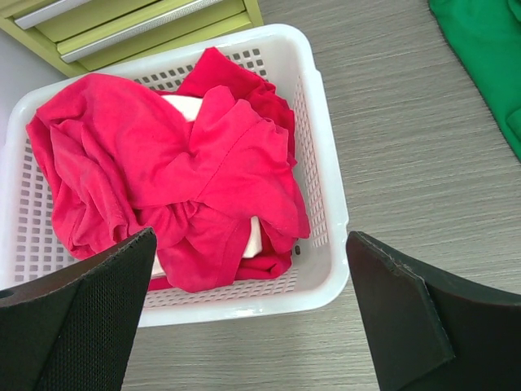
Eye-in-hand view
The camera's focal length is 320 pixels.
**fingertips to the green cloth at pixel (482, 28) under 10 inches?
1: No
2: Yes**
1

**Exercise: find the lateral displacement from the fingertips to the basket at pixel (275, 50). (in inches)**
Right 0.8 inches

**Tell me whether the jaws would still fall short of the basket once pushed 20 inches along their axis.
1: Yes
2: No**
2

